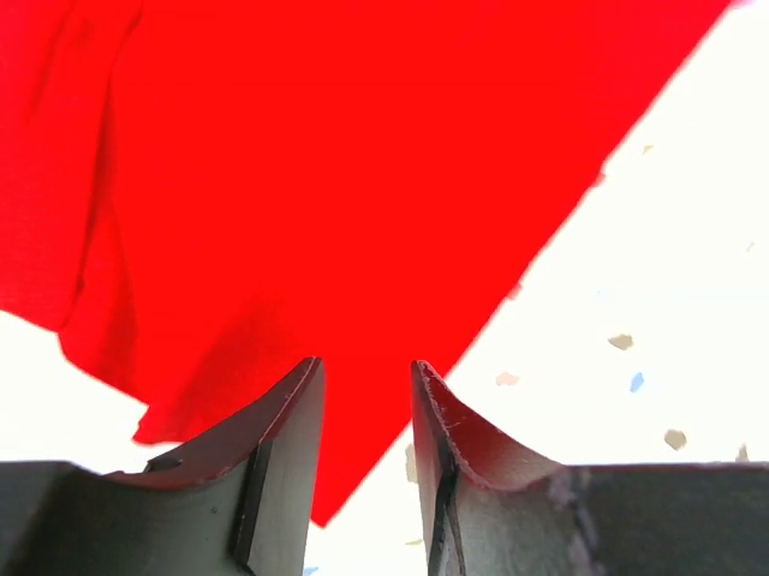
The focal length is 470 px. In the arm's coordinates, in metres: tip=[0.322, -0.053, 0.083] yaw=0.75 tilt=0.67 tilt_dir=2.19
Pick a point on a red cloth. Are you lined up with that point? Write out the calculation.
Red cloth: at (249, 186)
Going straight down, the gripper lands at: (356, 316)
Error right in the picture ~ -0.045 m
Error up in the picture ~ 0.059 m
Picture right, in the arm's axes = (cos(yaw), sin(yaw)) = (cos(0.75), sin(0.75)) = (0.732, 0.682)
Picture up, in the arm's axes = (-sin(yaw), cos(yaw)) = (-0.682, 0.732)
Move = error right * picture right + error up * picture up = -0.045 * (0.732, 0.682) + 0.059 * (-0.682, 0.732) = (-0.073, 0.012) m
New position = tip + move = (0.322, -0.053) + (-0.073, 0.012) = (0.249, -0.041) m
Distance to move = sqrt((-0.073)**2 + 0.012**2) = 0.074 m
Lined up (within 0.02 m)? 0.074 >= 0.02, so no
